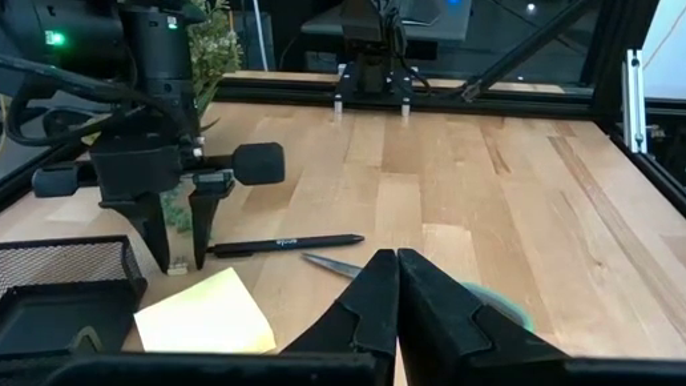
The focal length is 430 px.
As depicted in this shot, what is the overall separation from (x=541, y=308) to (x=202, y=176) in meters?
0.284

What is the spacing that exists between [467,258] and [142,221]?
275 millimetres

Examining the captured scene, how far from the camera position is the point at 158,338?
0.298 m

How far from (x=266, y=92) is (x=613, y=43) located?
1.734ft

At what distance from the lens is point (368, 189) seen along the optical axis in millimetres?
488

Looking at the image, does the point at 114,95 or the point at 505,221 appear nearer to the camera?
the point at 114,95

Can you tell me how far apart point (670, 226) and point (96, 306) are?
538 millimetres

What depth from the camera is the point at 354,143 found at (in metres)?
0.592

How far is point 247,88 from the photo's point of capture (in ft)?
2.401

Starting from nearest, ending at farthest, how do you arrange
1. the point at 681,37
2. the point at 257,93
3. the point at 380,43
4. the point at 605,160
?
the point at 605,160
the point at 380,43
the point at 257,93
the point at 681,37

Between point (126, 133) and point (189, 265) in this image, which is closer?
point (126, 133)

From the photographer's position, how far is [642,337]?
309 mm

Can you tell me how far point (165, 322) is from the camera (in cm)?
30.9

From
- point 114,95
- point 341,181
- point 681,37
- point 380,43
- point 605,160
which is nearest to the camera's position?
point 114,95

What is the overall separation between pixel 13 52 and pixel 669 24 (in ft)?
9.978

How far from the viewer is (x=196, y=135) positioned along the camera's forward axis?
336mm

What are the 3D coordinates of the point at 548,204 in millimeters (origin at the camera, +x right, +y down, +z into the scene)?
(225, 12, 462)

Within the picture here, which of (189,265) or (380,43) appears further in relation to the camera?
(380,43)

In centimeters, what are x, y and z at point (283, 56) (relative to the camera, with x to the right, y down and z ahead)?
(-13.5, -31.3, 99.4)

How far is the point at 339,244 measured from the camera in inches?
15.78

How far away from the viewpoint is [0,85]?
252 millimetres

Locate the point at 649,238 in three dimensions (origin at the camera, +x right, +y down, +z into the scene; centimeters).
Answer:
(30.1, 4.5, 41.0)

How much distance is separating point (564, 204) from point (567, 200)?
0.46 inches
